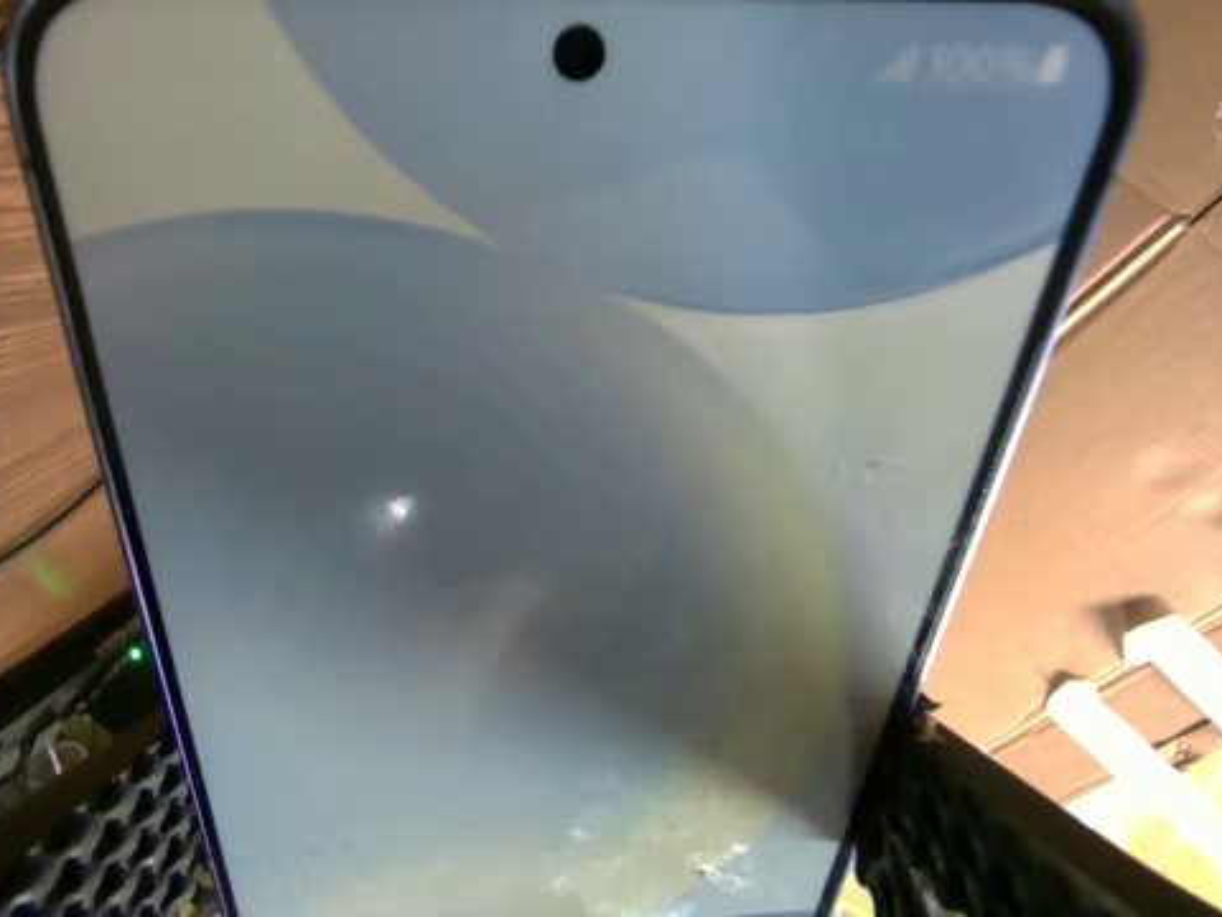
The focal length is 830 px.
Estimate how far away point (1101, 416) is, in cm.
76.3
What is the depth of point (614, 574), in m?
0.07
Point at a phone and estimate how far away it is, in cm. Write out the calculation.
Pixel: (576, 513)
Opposite edges: (105, 458), (1001, 458)
Size in the image = 1001 - 105 = 896 px
True size ≈ 7.3 cm
Depth = focal length × true size / size in the image = 830 × 7.3 / 896 = 6.8 cm
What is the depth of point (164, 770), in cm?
9.1
